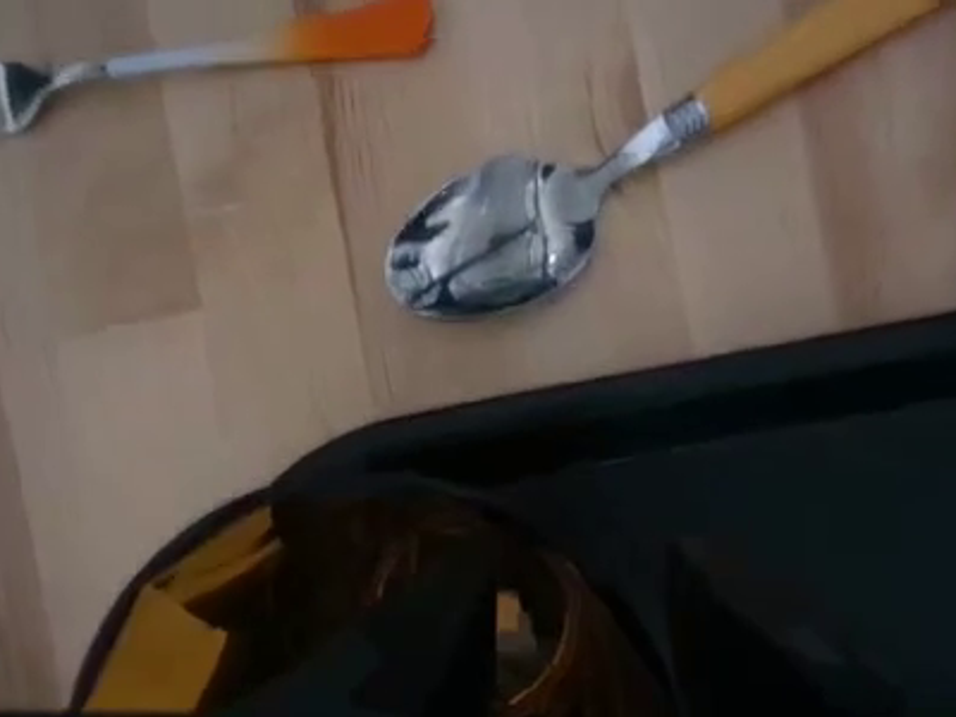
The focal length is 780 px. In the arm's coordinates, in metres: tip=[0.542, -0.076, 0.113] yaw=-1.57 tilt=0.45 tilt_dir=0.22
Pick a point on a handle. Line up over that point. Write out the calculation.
Handle: at (792, 68)
Spot straight below the gripper: (602, 543)
Offset right in the image ≈ 0.053 m
Offset up in the image ≈ 0.129 m
Image right, in the arm's axes = (cos(yaw), sin(yaw)) = (cos(-1.57), sin(-1.57)) = (0.001, -1.000)
Image up, in the arm's axes = (-sin(yaw), cos(yaw)) = (1.000, 0.001)
Move = offset right × image right + offset up × image up = 0.053 × (0.001, -1.000) + 0.129 × (1.000, 0.001) = (0.129, -0.053) m
New position = tip + move = (0.542, -0.076) + (0.129, -0.053) = (0.671, -0.129) m
Length of the move = √(0.129² + (-0.053)²) = 0.139 m
Already lined up (within 0.02 m)? 0.139 ≥ 0.02, so no
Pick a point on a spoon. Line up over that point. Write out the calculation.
Spoon: at (495, 242)
Spot straight below the gripper: (602, 543)
Offset right in the image ≈ -0.029 m
Offset up in the image ≈ 0.082 m
Image right, in the arm's axes = (cos(yaw), sin(yaw)) = (cos(-1.57), sin(-1.57)) = (0.001, -1.000)
Image up, in the arm's axes = (-sin(yaw), cos(yaw)) = (1.000, 0.001)
Move = offset right × image right + offset up × image up = -0.029 × (0.001, -1.000) + 0.082 × (1.000, 0.001) = (0.082, 0.029) m
New position = tip + move = (0.542, -0.076) + (0.082, 0.029) = (0.624, -0.047) m
Length of the move = √(0.082² + 0.029²) = 0.087 m
Already lined up (within 0.02 m)? 0.087 ≥ 0.02, so no
